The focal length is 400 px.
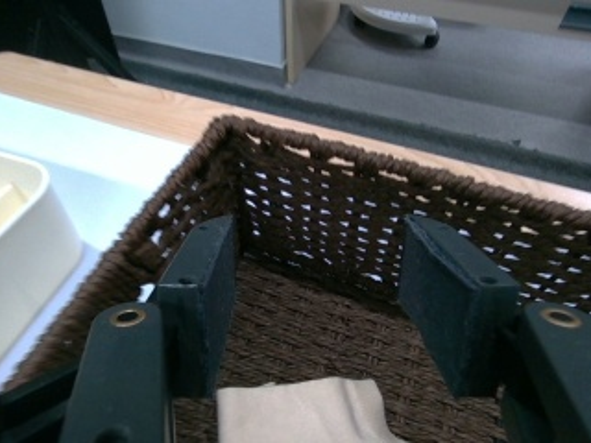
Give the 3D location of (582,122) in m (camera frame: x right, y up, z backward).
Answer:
(0.975, 0.336, -1.378)

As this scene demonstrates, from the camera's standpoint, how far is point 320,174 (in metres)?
0.22

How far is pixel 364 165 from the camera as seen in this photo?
0.20 meters

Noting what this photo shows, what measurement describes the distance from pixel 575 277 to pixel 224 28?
1.47 m

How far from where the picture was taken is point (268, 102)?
144.7 centimetres

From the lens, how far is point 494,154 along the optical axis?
4.218ft

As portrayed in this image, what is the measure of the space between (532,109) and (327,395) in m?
1.53

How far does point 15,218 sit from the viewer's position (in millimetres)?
228

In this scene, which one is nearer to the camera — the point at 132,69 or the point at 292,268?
the point at 292,268

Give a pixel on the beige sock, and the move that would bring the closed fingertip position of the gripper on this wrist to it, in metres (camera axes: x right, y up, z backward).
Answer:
(301,410), offset (-0.003, -0.093, -0.098)

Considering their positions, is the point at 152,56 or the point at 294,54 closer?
the point at 294,54

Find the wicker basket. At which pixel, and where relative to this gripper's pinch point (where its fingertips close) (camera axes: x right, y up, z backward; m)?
(338, 167), offset (0.016, 0.035, -0.095)

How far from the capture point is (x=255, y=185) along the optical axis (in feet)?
0.80

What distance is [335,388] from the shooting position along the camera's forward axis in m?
0.21

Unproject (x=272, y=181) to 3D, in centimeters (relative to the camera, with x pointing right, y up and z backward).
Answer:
(-1.4, 2.3, -23.6)

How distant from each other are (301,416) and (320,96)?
1379 mm

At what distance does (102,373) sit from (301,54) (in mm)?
1609

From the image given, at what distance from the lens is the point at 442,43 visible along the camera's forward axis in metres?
1.70
